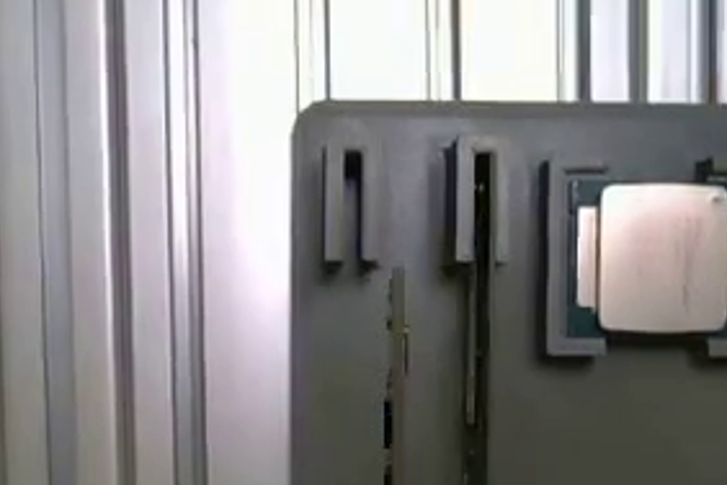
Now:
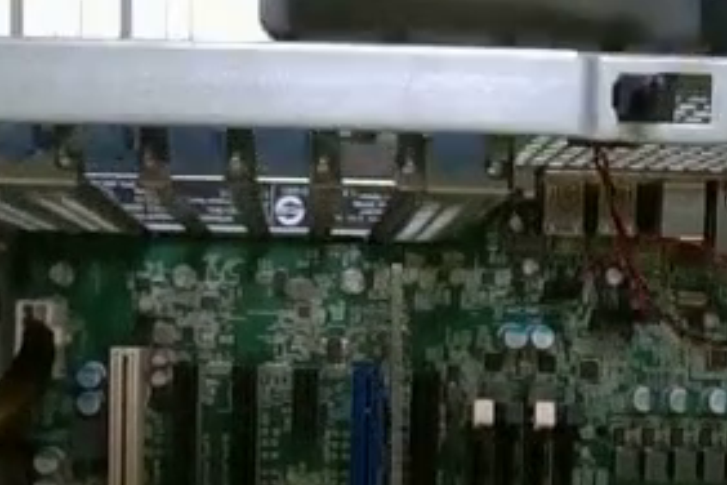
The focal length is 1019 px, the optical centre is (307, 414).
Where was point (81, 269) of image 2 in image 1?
out of view
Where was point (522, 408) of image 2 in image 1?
out of view
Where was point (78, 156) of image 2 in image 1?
out of view
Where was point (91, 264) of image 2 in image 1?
out of view
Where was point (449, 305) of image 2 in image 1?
out of view
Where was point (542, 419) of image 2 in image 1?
out of view
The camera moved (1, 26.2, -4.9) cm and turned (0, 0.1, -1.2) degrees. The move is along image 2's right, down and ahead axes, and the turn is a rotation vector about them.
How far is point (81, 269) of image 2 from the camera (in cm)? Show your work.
In image 1: out of view, so can't triangulate
Estimated depth ≈ 34.7 cm
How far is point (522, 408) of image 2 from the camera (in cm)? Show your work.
In image 1: out of view, so can't triangulate
Estimated depth ≈ 34.4 cm
